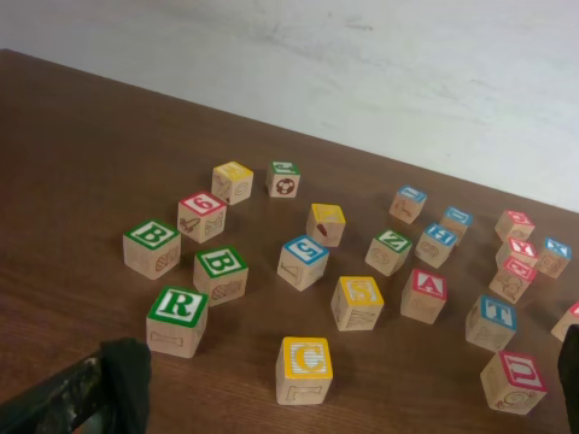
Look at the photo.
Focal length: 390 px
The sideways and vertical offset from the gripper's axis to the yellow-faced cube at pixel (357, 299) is 11 mm to the right and 115 mm down.
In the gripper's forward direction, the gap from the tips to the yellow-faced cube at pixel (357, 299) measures 170 mm.
